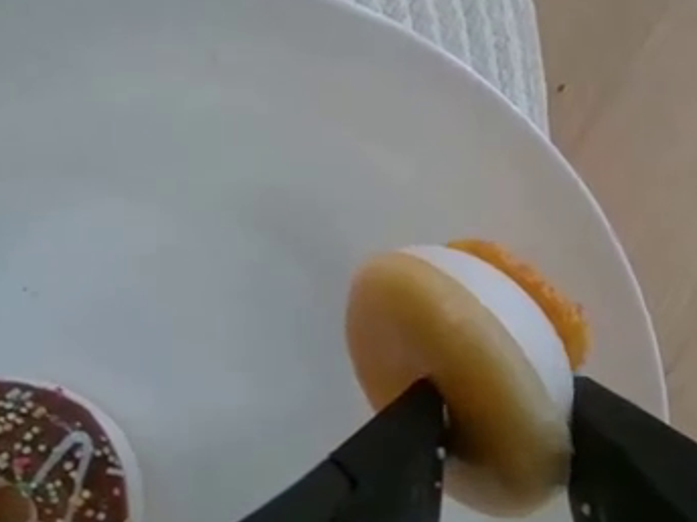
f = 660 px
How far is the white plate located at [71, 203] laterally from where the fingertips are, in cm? Left: 7.3cm
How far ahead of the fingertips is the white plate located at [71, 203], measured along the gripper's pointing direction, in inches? 0.7in
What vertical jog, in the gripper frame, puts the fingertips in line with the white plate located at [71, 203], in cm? Up: 3.0cm
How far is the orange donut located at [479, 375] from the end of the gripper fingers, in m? 0.021m
